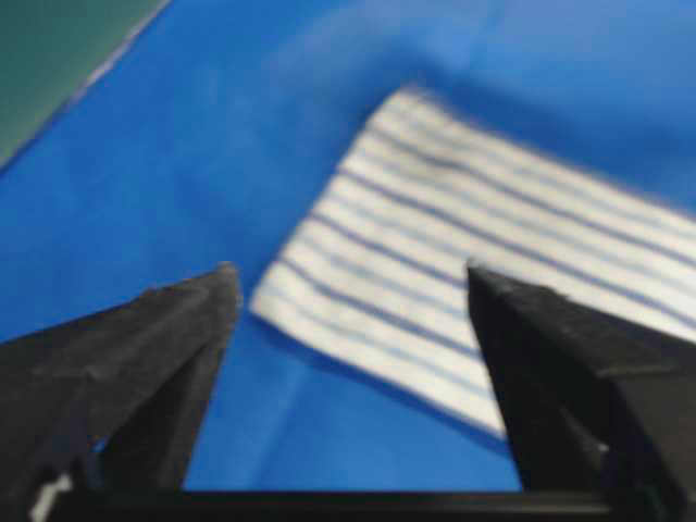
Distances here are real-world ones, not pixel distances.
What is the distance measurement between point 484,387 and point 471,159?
113 millimetres

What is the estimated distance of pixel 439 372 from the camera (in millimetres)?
269

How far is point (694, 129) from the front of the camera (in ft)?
1.123

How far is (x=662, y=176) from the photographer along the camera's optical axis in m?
0.326

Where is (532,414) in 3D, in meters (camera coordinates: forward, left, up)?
(0.121, -0.034, -0.028)

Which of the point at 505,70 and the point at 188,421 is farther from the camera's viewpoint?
the point at 505,70

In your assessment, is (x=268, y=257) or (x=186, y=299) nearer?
(x=186, y=299)

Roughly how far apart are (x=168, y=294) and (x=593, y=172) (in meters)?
0.257

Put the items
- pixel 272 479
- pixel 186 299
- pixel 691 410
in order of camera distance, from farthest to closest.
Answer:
pixel 272 479, pixel 186 299, pixel 691 410

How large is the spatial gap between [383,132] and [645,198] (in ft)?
0.411

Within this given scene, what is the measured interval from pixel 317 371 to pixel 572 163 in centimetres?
16.0

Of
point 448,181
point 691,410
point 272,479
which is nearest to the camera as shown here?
point 691,410

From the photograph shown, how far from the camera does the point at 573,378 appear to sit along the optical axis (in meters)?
0.093

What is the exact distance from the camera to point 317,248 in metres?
0.296

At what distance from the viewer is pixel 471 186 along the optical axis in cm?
31.7

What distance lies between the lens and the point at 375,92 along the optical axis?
1.132 ft

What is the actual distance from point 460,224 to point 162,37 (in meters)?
0.184

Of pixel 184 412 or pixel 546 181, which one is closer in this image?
pixel 184 412

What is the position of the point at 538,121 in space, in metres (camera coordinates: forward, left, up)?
(0.341, -0.100, 0.067)

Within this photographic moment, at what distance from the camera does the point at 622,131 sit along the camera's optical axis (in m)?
0.340

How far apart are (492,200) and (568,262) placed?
0.043m

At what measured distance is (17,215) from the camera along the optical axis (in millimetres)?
299

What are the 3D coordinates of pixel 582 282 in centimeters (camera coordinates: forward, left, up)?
(29.3, -10.4, -1.1)
